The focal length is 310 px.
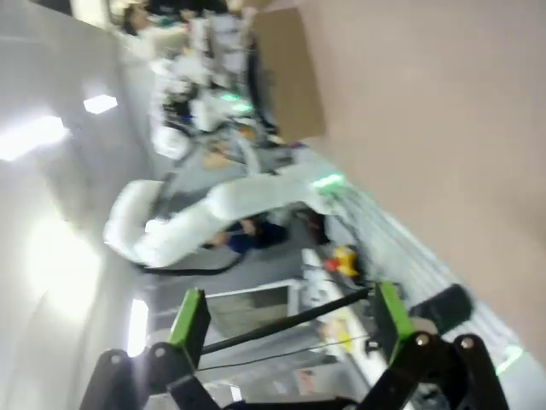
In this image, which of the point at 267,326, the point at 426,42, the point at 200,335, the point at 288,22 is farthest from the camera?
the point at 267,326

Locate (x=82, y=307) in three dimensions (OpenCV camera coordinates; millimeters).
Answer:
(-1723, 878, 2314)

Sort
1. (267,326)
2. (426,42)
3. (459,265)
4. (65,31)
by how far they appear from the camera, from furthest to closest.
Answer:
(65,31) → (267,326) → (459,265) → (426,42)

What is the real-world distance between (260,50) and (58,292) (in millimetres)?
2508

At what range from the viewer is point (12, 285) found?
149.1cm

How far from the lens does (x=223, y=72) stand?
2019 millimetres

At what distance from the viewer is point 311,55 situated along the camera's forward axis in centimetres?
48.4

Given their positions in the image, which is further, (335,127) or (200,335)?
(335,127)

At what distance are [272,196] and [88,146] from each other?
328.1cm

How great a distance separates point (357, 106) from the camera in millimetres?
402

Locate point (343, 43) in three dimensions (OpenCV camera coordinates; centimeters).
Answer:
(9.5, -22.5, 37.0)

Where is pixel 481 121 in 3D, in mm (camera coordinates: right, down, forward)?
(165, -70, 198)

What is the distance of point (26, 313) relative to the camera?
156.6cm

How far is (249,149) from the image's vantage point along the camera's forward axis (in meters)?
2.518

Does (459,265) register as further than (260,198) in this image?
No

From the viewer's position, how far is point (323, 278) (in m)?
1.033

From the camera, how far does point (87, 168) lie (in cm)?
307.5

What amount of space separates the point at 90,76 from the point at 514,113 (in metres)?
4.563

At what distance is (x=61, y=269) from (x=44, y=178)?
810 mm

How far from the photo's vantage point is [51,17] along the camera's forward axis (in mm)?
2318

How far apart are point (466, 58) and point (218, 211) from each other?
722 mm

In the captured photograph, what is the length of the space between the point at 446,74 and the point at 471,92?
31mm

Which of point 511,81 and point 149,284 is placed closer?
point 511,81
